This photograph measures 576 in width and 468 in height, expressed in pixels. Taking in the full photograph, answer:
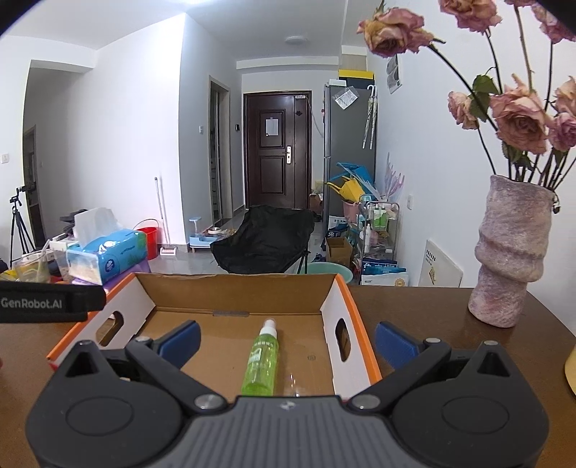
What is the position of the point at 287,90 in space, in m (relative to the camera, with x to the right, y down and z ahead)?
(-0.043, -2.819, 3.828)

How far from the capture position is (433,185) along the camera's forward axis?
1216 mm

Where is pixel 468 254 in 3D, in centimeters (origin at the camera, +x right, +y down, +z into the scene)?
(69.7, -2.2, 87.6)

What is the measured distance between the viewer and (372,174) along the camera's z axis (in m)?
2.668

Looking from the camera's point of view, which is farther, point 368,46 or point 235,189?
point 235,189

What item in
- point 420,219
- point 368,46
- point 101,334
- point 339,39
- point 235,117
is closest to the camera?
point 368,46

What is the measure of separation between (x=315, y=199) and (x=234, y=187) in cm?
130.4

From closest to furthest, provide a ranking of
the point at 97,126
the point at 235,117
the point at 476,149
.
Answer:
1. the point at 476,149
2. the point at 97,126
3. the point at 235,117

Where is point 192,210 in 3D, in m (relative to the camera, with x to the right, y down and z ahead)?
(-1.079, -0.553, 2.810)

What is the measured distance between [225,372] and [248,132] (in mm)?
4586

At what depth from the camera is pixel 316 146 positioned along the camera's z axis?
4.175 m

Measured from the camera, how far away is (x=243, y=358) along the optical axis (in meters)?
0.316

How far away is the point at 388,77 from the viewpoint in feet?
5.633

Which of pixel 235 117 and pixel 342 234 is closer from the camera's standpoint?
pixel 342 234

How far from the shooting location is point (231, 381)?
0.279 metres

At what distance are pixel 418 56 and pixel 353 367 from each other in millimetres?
1731

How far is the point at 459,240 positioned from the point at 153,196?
2727 millimetres

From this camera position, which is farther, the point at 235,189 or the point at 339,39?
the point at 235,189

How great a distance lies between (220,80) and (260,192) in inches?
81.25

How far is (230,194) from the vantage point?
383.7 centimetres

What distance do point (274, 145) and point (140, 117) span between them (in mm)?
2468

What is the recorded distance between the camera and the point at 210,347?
0.332 metres

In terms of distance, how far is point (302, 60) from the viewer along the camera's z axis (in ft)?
11.231
